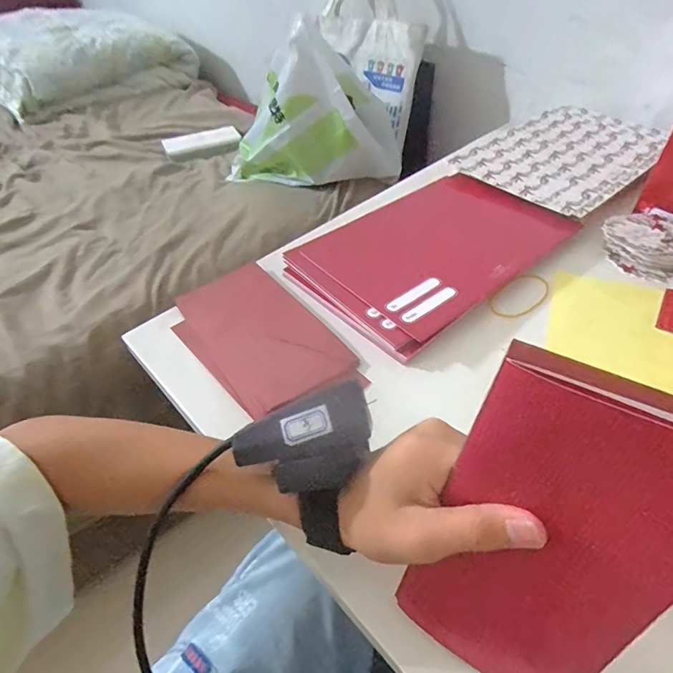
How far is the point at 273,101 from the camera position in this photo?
721mm

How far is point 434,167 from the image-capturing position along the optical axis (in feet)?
1.949

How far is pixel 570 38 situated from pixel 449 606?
2.819ft

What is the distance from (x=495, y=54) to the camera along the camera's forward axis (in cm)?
76.7

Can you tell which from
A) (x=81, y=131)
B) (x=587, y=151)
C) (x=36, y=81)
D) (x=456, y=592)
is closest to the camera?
(x=456, y=592)

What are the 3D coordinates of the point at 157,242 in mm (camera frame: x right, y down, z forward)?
(-295, -155, 714)

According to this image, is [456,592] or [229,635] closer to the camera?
[456,592]

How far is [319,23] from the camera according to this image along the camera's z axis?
2.786ft

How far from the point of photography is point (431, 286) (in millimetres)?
419

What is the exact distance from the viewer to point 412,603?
0.237m

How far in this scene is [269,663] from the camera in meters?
0.328

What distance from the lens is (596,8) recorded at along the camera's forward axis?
688mm

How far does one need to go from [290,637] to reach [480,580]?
0.195 meters

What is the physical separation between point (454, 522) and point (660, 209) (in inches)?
18.65

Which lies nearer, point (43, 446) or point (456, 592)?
point (456, 592)

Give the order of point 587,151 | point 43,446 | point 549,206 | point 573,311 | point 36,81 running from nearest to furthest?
1. point 43,446
2. point 573,311
3. point 549,206
4. point 587,151
5. point 36,81

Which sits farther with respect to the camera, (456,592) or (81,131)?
(81,131)

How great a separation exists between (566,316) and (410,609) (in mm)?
292

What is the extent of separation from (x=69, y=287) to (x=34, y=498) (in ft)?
1.654

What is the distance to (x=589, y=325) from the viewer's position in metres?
0.395

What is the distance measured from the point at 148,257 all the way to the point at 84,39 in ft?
2.620

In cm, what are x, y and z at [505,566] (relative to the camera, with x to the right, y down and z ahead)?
(8.0, 10.9, 20.6)

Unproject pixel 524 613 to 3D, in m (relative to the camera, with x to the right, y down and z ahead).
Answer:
(0.090, 0.132, 0.208)
